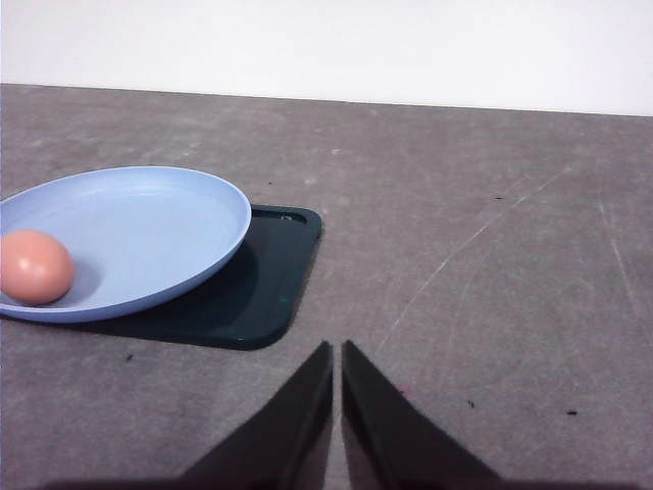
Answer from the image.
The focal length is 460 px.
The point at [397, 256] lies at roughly 14.3 inches from the camera.
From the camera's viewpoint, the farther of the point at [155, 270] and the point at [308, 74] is the point at [308, 74].
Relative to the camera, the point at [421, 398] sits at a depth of 9.9 inches.
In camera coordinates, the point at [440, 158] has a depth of 20.7 inches.
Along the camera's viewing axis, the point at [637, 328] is 11.9 inches out.
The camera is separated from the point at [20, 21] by 26.8 inches.
